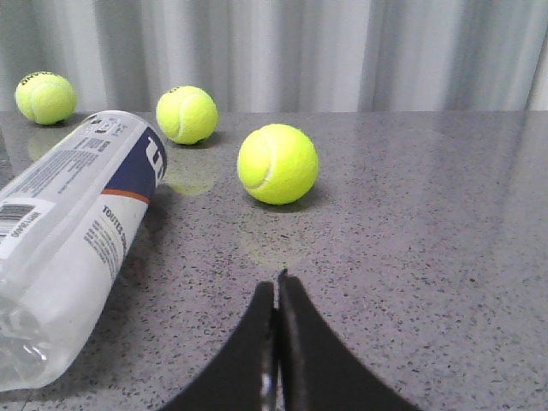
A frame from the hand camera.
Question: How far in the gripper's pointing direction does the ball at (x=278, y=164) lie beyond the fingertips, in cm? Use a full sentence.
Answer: Along the gripper's pointing direction, the ball at (x=278, y=164) lies ahead of the fingertips by 20.8 cm.

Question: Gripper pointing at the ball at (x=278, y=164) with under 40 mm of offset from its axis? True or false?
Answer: True.

